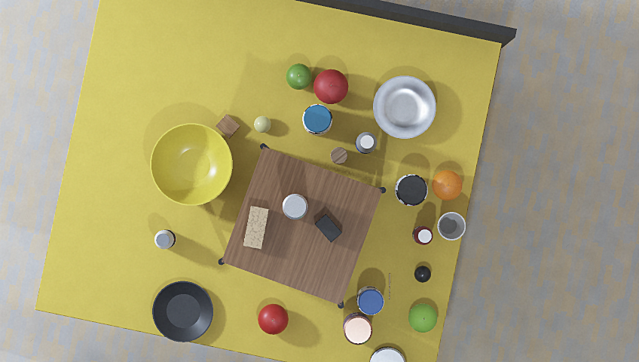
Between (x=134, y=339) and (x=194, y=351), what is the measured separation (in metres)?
0.17

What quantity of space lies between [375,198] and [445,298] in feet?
1.40

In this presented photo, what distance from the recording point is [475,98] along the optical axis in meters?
3.67

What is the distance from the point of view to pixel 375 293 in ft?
11.64

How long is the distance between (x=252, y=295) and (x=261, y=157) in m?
0.44

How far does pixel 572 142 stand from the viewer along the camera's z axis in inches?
172.69

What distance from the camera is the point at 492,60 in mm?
3675

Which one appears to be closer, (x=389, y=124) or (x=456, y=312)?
(x=389, y=124)

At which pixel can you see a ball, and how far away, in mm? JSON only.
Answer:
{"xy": [262, 124], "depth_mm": 3633}

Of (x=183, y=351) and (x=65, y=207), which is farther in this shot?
(x=183, y=351)

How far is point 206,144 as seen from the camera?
144.11 inches

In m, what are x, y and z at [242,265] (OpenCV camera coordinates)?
(-0.166, 0.180, 3.358)

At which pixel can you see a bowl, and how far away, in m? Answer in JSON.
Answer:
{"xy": [404, 107], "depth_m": 3.670}

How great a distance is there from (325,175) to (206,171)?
0.41m

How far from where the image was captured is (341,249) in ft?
11.02

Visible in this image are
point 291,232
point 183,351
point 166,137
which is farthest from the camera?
point 183,351

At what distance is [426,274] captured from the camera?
143.00 inches

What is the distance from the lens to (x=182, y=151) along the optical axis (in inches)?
144.38

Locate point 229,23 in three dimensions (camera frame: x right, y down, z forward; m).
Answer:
(-0.212, -0.369, 3.675)
